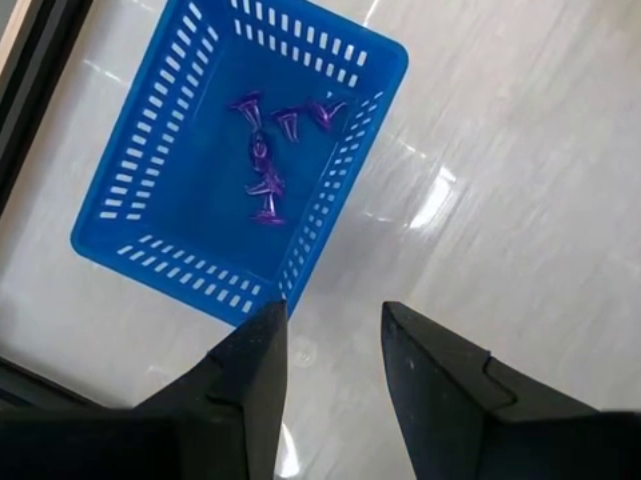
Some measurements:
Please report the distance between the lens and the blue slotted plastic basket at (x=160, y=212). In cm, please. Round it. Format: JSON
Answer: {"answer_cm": 25}
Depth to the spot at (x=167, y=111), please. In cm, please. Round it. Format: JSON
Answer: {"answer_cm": 23}
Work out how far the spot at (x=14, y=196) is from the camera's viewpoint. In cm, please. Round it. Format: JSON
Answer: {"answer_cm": 26}
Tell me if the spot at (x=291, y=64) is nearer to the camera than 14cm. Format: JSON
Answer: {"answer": false}
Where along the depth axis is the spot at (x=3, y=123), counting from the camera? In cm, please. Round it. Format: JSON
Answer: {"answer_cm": 24}
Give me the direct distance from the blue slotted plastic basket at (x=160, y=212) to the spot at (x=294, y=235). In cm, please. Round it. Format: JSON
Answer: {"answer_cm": 8}
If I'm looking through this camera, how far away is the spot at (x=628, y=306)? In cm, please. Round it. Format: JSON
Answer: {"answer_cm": 27}
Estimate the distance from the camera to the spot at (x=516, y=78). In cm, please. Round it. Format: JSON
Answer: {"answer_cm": 26}
